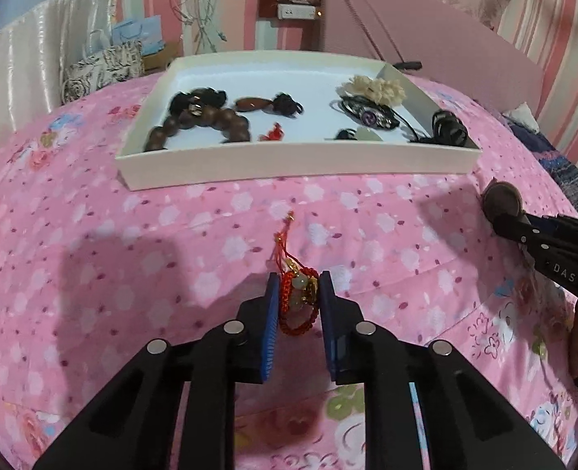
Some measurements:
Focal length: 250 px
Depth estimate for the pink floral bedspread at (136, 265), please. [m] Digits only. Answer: 0.134
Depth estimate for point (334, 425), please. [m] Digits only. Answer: 0.093
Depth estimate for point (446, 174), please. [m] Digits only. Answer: 0.211
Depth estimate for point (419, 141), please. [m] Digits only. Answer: 0.230
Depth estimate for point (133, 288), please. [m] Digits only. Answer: 0.125
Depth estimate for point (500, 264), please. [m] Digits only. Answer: 0.152
